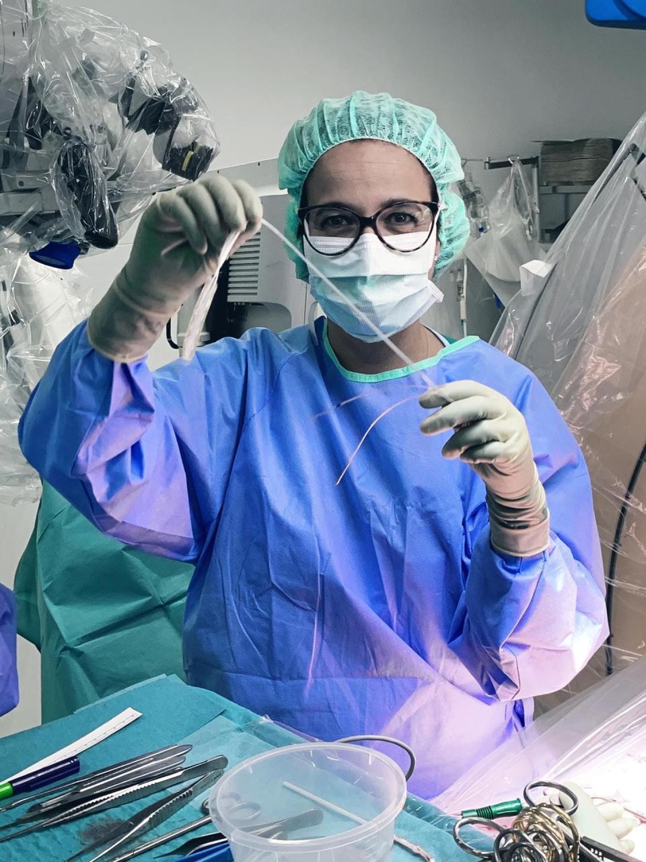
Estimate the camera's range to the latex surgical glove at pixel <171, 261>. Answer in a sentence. The distance between the lens and the latex surgical glove at pixel <171, 261> is 1.11 m.
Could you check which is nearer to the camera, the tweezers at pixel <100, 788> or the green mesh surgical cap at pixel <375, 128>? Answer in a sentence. Between the green mesh surgical cap at pixel <375, 128> and the tweezers at pixel <100, 788>, the nearer to the camera turns out to be the tweezers.
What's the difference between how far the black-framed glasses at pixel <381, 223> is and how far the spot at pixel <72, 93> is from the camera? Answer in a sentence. Behind the spot at pixel <72, 93>, at a greater camera distance, sits the black-framed glasses at pixel <381, 223>, by 0.19 m.
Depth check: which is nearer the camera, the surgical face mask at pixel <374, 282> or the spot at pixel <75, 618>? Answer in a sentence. Of the spot at pixel <75, 618> and the surgical face mask at pixel <374, 282>, the one nearer the lens is the surgical face mask at pixel <374, 282>.
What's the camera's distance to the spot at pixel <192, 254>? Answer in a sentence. From the viewpoint of this photo, the spot at pixel <192, 254> is 1.11 m away.
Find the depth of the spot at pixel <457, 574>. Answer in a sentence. The z-distance from the camera to the spot at pixel <457, 574> is 1.29 m.
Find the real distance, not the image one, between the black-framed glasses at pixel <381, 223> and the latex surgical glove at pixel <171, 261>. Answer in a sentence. distance from the black-framed glasses at pixel <381, 223> to the latex surgical glove at pixel <171, 261> is roughly 0.29 m
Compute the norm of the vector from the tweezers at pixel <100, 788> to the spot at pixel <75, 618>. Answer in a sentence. As the crow flies, the tweezers at pixel <100, 788> to the spot at pixel <75, 618> is 0.57 m.
